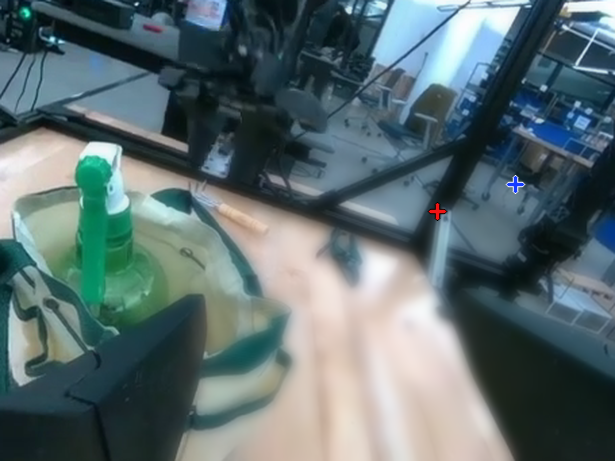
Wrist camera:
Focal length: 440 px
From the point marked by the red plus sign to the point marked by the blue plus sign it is 4.973 m.
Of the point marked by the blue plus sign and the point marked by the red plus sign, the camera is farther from the point marked by the blue plus sign.
